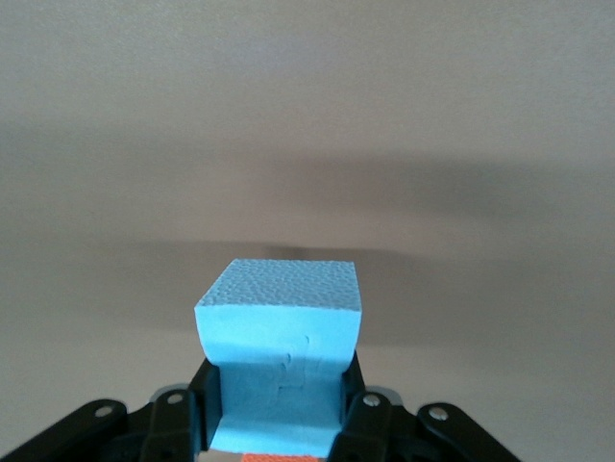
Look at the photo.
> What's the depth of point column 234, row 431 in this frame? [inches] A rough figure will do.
About 6 inches.
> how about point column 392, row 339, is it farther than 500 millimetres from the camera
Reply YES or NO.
NO.
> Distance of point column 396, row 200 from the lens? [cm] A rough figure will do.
About 22 centimetres.
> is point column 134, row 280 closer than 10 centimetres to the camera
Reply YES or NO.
NO.
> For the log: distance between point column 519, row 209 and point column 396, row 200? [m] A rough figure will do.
About 0.07 metres.
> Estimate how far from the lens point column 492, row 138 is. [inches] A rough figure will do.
About 8 inches.
